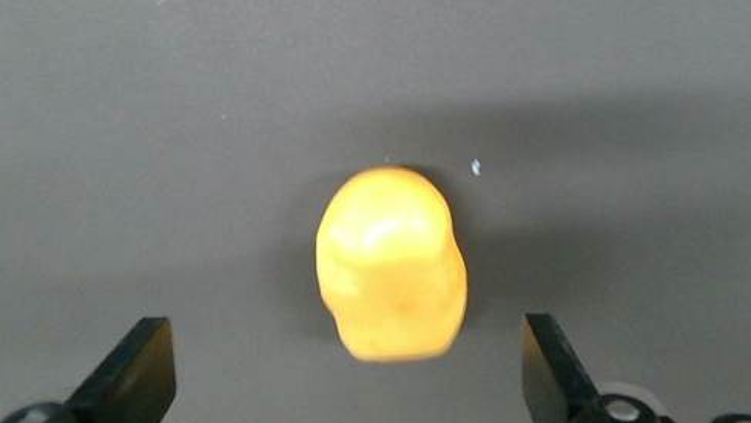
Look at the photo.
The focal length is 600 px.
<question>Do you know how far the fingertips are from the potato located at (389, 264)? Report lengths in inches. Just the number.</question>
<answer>2.2</answer>
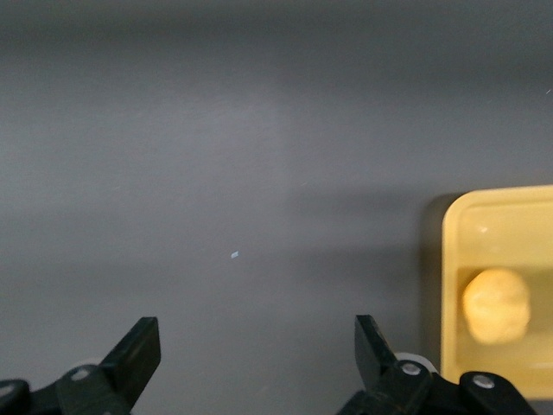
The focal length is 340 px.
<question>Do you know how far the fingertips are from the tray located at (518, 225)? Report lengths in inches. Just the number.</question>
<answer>13.9</answer>
